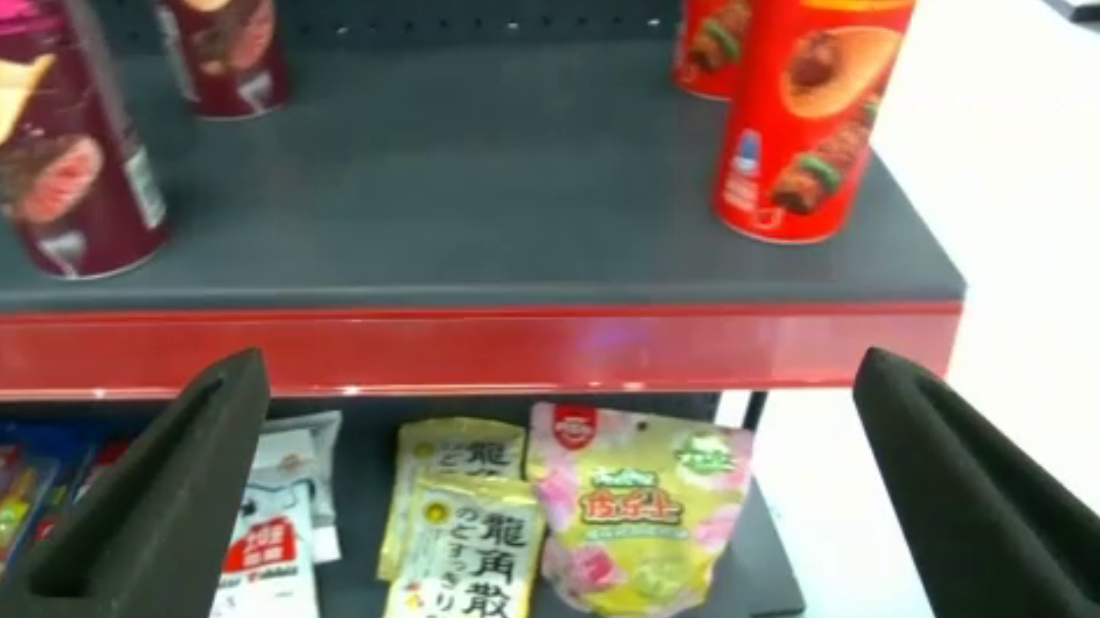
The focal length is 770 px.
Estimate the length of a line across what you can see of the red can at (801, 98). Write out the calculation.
True span: about 5.8 cm
Edge pixels: (742, 80), (873, 120)
Apparent span = sqrt((873 - 742)^2 + (120 - 80)^2) = 137 px
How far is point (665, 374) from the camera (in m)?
0.360
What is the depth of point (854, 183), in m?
0.355
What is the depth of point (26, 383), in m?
0.351
